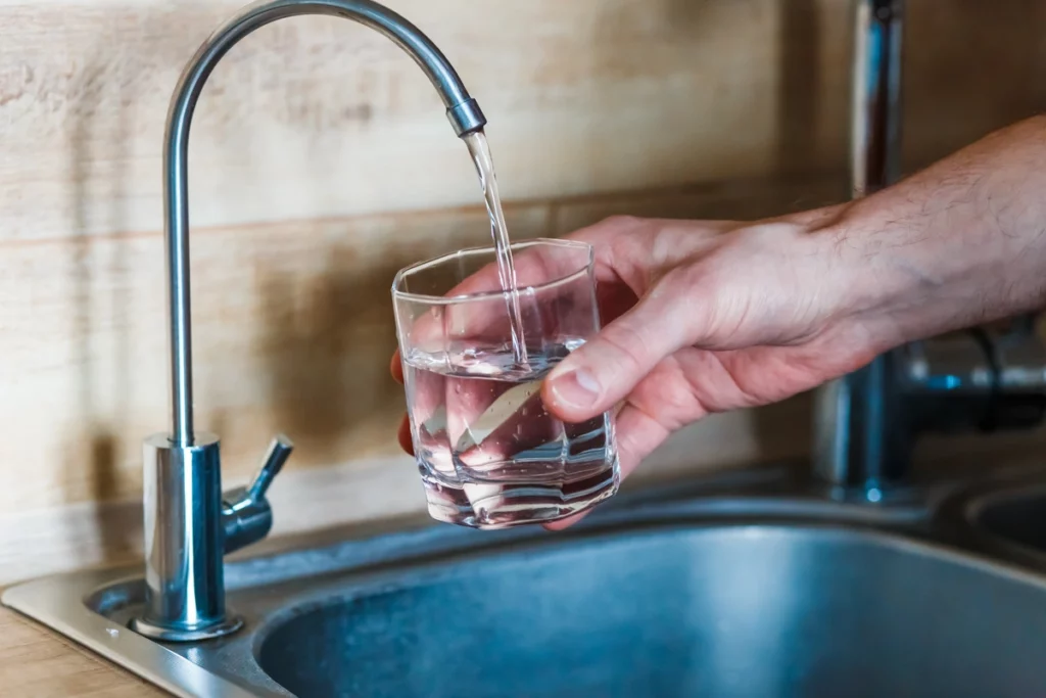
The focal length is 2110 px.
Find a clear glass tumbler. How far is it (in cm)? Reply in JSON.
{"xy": [502, 386], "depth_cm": 72.4}
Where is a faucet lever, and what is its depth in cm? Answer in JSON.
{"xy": [271, 466], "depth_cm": 84.2}
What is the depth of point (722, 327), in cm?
79.0
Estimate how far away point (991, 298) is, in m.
0.882
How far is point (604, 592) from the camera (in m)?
0.933
